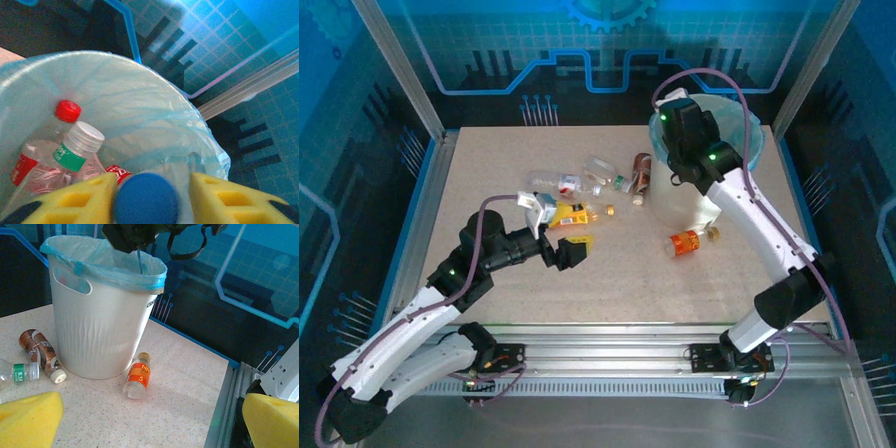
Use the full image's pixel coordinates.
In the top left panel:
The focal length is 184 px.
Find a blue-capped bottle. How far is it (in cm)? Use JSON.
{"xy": [146, 201], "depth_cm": 7.7}
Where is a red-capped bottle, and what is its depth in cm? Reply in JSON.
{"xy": [68, 111], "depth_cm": 23.2}
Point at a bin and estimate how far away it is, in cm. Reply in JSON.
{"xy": [154, 108], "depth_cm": 28.1}
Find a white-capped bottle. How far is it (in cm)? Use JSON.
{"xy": [83, 136], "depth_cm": 20.1}
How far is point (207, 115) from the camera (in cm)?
62.1
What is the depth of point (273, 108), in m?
0.47
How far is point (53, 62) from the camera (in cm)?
15.9
